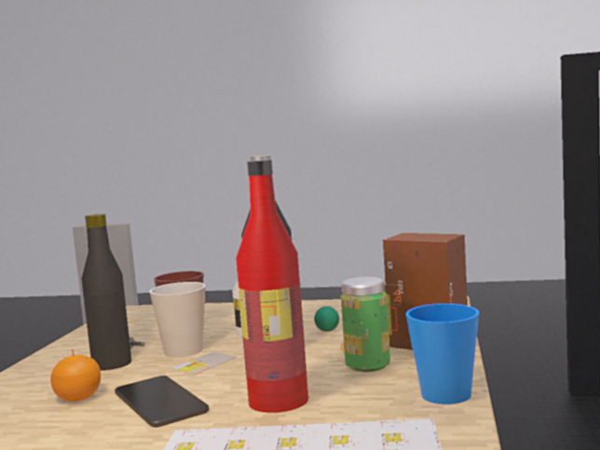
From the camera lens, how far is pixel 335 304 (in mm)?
1343

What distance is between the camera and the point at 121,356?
1.05 meters

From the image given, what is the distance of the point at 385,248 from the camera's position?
3.381 feet

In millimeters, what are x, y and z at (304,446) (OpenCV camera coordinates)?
(5, 236, 740)

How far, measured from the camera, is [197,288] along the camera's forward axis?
1.13m

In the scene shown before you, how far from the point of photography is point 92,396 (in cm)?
94.4

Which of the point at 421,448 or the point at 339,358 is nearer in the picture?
the point at 421,448

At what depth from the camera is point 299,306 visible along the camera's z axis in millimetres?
844

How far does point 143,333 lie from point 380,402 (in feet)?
1.80

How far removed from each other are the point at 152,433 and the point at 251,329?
0.16m

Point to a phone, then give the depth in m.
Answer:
(161, 401), 0.883 m

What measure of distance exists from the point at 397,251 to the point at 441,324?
9.35 inches

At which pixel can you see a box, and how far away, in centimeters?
[421,277], 100.3 centimeters

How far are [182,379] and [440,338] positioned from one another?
384 millimetres

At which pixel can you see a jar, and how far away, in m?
(365,324), 0.938 m

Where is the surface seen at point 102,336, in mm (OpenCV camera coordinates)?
(-292, 166, 1042)

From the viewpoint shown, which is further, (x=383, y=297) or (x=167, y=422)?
(x=383, y=297)

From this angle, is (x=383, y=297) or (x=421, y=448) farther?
(x=383, y=297)

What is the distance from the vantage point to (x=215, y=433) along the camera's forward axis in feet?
2.60

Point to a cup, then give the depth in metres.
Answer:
(180,317), 1.069 metres

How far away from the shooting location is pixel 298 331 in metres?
0.84
